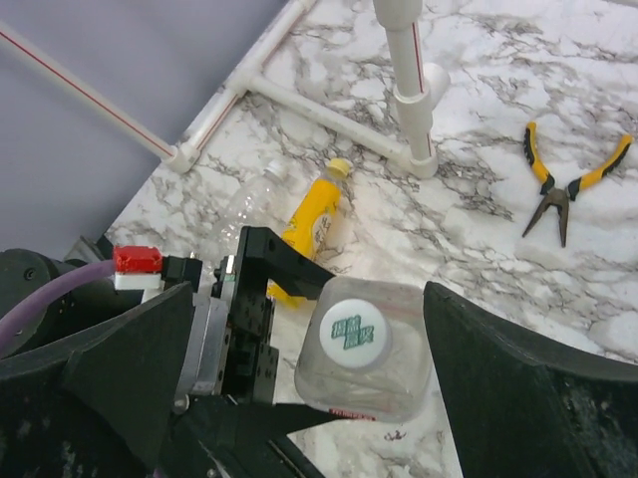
(1) If the photo were flipped upside down, which of the whitish cap located at (354,333) or the yellow bottle located at (308,214) would end up nearer the top edge?
Solution: the whitish cap
(2) If someone wrongly assumed the whitish cap located at (354,333) and the yellow bottle located at (308,214) were equally far from the camera, would they overestimate or underestimate how big the yellow bottle located at (308,214) is compared with the whitish cap located at (354,333)?
Solution: underestimate
(3) Suppose you list the objects from nearest to farthest relative to the camera. Is the whitish cap located at (354,333) listed later than the yellow bottle located at (308,214)?
Solution: no
